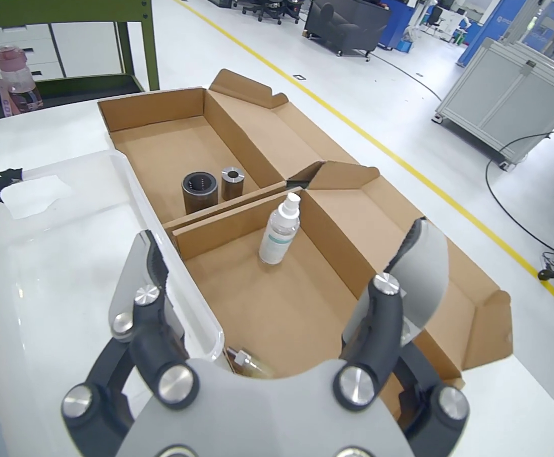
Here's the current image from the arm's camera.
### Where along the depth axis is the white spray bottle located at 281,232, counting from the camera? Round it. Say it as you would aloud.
Thirty-one centimetres.

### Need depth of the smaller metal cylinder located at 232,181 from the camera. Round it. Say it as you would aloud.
Forty centimetres.

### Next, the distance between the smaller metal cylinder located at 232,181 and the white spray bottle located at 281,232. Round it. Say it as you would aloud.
Fourteen centimetres.

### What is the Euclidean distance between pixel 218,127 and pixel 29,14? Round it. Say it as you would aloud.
Forty-five centimetres.

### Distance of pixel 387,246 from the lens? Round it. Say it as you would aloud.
Forty centimetres.

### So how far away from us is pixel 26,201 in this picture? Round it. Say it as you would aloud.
Twenty-nine centimetres.

